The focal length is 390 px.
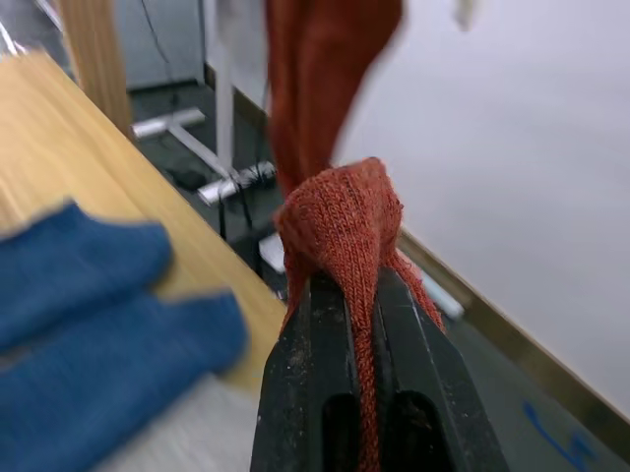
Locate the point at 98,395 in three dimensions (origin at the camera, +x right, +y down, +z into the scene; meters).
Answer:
(-0.117, 0.087, 0.206)

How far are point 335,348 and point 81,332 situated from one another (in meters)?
0.223

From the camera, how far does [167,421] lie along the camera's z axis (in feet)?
0.667

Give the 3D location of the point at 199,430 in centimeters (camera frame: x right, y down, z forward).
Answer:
(-6.3, 10.5, 20.6)

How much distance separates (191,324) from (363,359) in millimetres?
198

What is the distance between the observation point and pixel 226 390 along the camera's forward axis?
21.8 centimetres

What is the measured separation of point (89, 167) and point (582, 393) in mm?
1121

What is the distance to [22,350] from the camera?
20.9 cm

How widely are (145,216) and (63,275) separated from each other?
0.071 m

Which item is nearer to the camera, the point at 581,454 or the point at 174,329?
the point at 174,329

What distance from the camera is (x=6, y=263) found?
0.784 feet

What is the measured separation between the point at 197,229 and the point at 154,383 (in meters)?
0.117

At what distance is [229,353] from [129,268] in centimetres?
8.9

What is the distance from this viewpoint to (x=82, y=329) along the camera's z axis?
0.756 feet

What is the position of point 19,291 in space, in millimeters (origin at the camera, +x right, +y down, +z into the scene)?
(-178, 34, 229)

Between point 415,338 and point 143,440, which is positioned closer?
point 415,338

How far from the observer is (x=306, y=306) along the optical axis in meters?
0.069

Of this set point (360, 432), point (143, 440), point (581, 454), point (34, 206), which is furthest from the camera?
point (581, 454)

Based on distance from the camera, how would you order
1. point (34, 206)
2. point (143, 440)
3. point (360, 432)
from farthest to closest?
1. point (34, 206)
2. point (143, 440)
3. point (360, 432)

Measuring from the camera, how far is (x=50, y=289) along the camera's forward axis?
0.765 feet

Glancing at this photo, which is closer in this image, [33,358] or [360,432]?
[360,432]

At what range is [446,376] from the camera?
6.0 centimetres

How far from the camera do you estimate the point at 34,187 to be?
30.3 cm
